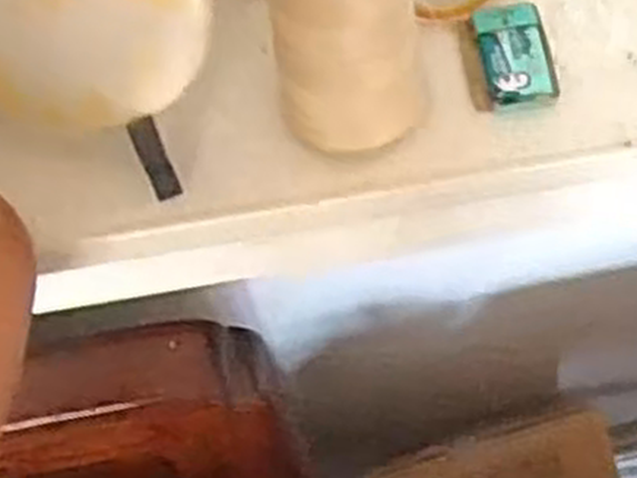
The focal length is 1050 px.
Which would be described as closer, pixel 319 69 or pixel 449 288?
pixel 319 69

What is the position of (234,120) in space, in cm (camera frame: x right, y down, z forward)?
(-3.2, -4.7, 41.7)

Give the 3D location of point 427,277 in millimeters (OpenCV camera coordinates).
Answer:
(78, 27, 747)

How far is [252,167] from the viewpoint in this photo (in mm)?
412

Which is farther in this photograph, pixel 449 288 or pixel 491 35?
pixel 449 288

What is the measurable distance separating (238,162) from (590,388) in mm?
649

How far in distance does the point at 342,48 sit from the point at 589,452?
1.618 feet

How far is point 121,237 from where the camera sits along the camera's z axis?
0.399 metres

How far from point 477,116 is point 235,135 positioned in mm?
94

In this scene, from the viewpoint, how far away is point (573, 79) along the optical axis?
1.345 feet

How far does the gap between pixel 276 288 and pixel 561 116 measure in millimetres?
359

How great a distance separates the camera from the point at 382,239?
443 mm

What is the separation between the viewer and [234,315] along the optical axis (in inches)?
28.70

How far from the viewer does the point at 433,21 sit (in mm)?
432

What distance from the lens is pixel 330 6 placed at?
0.345 metres

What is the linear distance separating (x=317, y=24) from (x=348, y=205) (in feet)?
0.258

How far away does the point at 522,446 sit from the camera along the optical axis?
76.6 cm

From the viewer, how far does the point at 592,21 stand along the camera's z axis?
0.424 metres

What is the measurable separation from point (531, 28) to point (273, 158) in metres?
0.117

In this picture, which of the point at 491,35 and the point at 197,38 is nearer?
the point at 197,38

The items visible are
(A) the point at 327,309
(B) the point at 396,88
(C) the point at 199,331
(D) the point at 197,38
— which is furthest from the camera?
(A) the point at 327,309

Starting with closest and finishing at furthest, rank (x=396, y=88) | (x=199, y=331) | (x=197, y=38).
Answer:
(x=197, y=38)
(x=396, y=88)
(x=199, y=331)

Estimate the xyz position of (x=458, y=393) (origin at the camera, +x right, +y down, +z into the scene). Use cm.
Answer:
(12.3, 13.3, 92.0)
